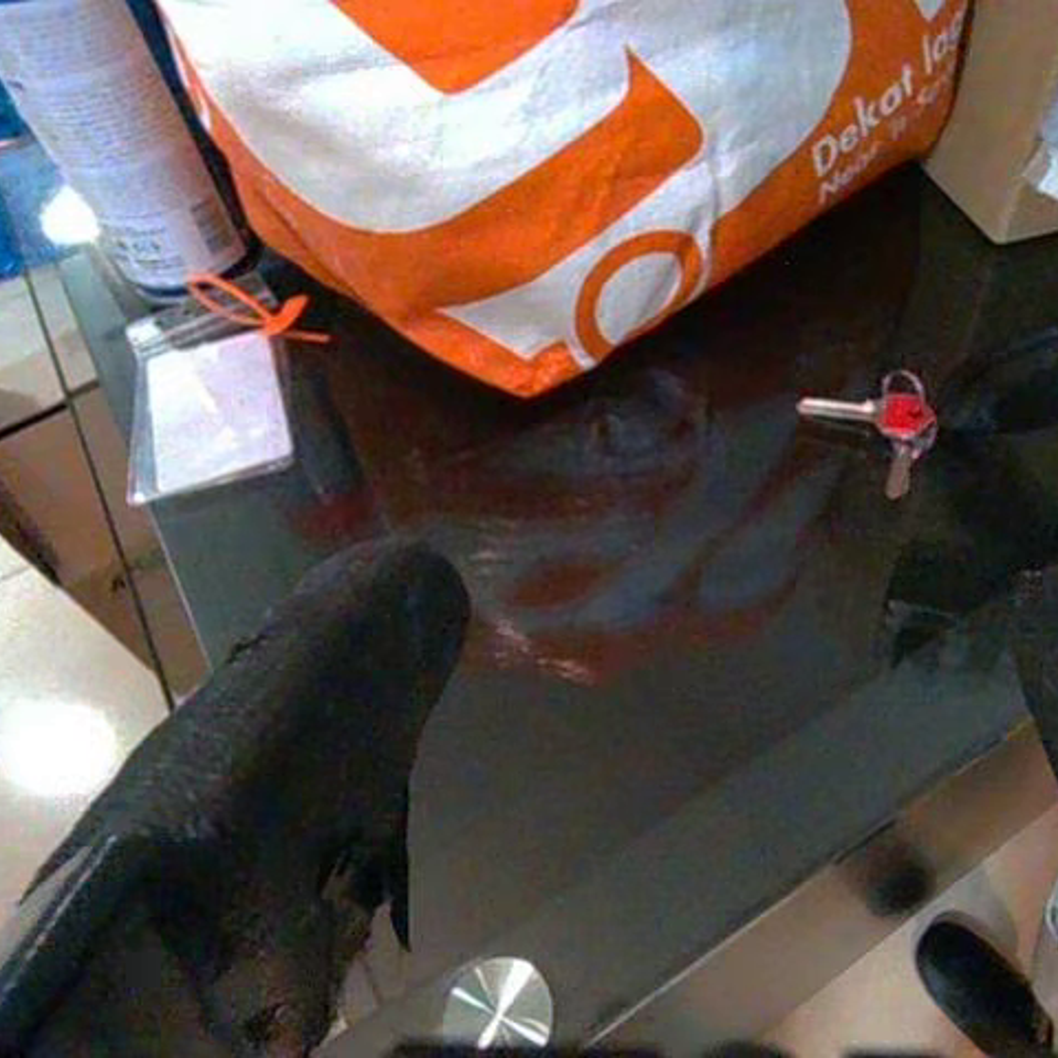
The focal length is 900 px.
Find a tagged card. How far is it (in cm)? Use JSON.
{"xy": [210, 400], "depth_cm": 37.7}
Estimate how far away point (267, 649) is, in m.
0.072
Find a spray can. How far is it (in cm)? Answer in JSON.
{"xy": [93, 135], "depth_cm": 35.1}
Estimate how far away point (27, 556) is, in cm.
88.9
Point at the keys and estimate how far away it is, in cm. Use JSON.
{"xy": [895, 413], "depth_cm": 35.0}
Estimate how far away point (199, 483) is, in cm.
35.3
